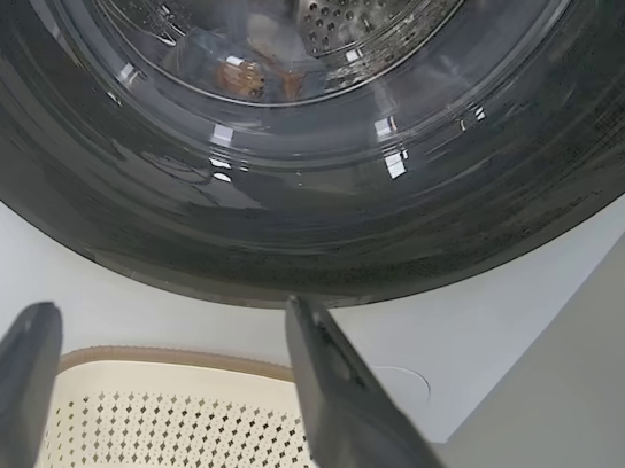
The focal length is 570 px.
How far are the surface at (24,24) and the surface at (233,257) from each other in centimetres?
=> Around 18.8 cm, point to point.
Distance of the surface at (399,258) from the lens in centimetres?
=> It's roughly 37.9 cm from the lens.
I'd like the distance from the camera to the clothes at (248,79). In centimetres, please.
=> That's 34.5 cm.
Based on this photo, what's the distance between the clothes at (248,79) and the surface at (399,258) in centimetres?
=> About 14.8 cm.
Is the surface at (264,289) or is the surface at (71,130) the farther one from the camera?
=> The farther one is the surface at (264,289).
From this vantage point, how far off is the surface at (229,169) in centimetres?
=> It's 34.8 cm away.
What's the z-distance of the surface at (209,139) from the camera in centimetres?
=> The surface at (209,139) sits about 34.9 cm away.
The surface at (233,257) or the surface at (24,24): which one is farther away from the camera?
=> It's the surface at (233,257).
